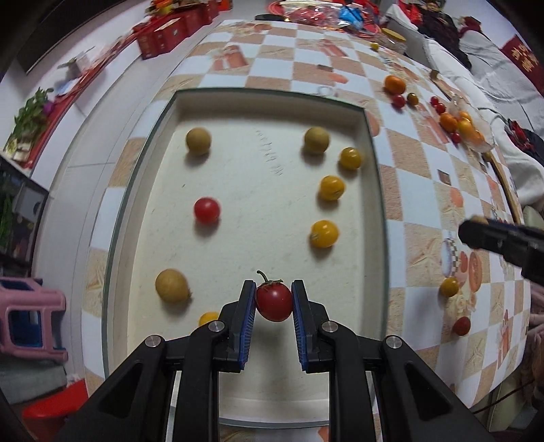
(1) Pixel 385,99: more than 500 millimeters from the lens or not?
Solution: no
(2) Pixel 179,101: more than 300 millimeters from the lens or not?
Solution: no
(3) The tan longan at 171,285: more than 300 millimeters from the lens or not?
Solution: no
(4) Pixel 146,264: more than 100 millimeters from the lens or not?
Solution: yes
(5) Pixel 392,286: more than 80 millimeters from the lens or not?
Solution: yes
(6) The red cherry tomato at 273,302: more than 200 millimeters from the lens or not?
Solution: no
